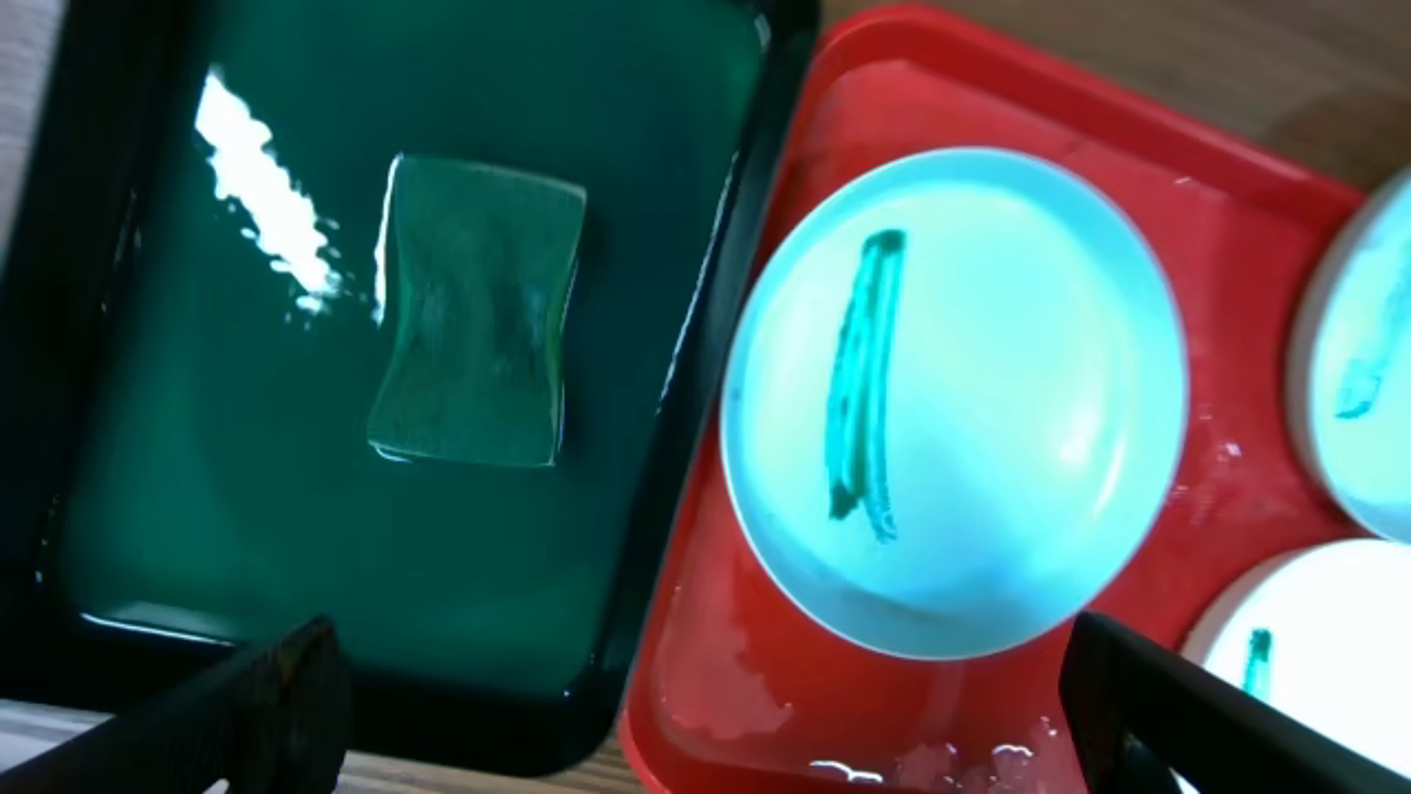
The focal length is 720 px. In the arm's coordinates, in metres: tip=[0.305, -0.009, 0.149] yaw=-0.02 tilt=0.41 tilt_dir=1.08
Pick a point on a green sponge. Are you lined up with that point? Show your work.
Green sponge: at (488, 221)
Spot straight below the gripper: (617, 456)
Gap right in the picture ≈ -0.039 m
Gap up in the picture ≈ 0.074 m
Picture right, in the arm's axes = (cos(yaw), sin(yaw)) = (cos(-0.02), sin(-0.02)) = (1.000, -0.020)
Picture up, in the arm's axes = (-sin(yaw), cos(yaw)) = (0.020, 1.000)
Move = gap right × picture right + gap up × picture up = -0.039 × (1.000, -0.020) + 0.074 × (0.020, 1.000) = (-0.038, 0.075) m
Target = tip + move = (0.305, -0.009) + (-0.038, 0.075) = (0.267, 0.066) m
Length of the move = √((-0.038)² + 0.075²) = 0.084 m
Lined up (within 0.02 m)? 0.084 ≥ 0.02, so no
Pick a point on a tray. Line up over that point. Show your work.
Tray: at (777, 713)
Spot straight below the gripper: (617, 456)
Gap right in the picture ≈ 0.061 m
Gap up in the picture ≈ -0.104 m
Picture right, in the arm's axes = (cos(yaw), sin(yaw)) = (cos(-0.02), sin(-0.02)) = (1.000, -0.020)
Picture up, in the arm's axes = (-sin(yaw), cos(yaw)) = (0.020, 1.000)
Move = gap right × picture right + gap up × picture up = 0.061 × (1.000, -0.020) + (-0.104) × (0.020, 1.000) = (0.059, -0.105) m
Target = tip + move = (0.305, -0.009) + (0.059, -0.105) = (0.364, -0.114) m
Length of the move = √(0.059² + (-0.105)²) = 0.120 m
Lined up before the move (within 0.02 m)? 0.120 ≥ 0.02, so no
